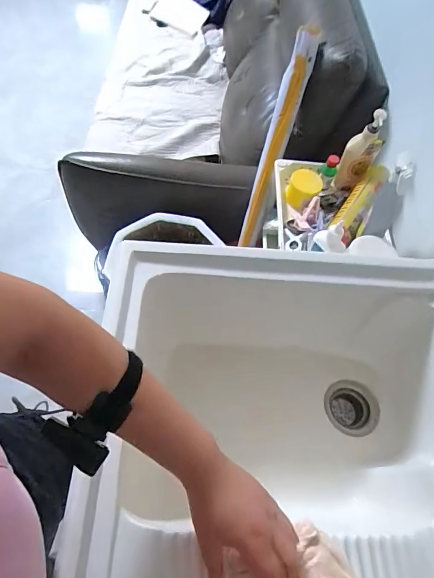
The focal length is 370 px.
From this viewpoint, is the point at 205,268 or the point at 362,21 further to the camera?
the point at 362,21

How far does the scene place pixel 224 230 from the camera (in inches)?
48.30

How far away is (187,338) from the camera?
2.636 feet

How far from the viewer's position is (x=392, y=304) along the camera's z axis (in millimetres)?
669

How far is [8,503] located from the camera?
354 mm

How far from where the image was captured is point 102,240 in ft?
4.383

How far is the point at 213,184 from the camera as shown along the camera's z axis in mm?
1170

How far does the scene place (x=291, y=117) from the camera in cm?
103.1

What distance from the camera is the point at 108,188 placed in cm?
116.4

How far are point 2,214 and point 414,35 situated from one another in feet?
5.970

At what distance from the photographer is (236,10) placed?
172.8 cm

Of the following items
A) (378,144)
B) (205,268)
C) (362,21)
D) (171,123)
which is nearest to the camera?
(205,268)

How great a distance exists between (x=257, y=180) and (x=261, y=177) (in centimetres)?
2.8

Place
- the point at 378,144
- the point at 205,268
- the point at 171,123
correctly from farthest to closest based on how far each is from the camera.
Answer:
the point at 171,123
the point at 378,144
the point at 205,268

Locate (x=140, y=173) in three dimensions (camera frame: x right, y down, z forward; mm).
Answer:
(-231, -350, 1129)

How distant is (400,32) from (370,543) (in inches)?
47.06

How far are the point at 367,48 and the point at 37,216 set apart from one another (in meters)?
1.544

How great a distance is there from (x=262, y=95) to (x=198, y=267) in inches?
36.31

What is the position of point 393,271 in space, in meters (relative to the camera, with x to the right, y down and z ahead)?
(0.305, -0.030, 0.646)

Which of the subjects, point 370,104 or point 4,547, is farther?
point 370,104

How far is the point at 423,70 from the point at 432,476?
43.96 inches

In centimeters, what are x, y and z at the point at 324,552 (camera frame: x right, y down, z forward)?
(12.8, 31.5, 44.6)

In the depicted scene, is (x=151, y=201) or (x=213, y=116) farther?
(x=213, y=116)
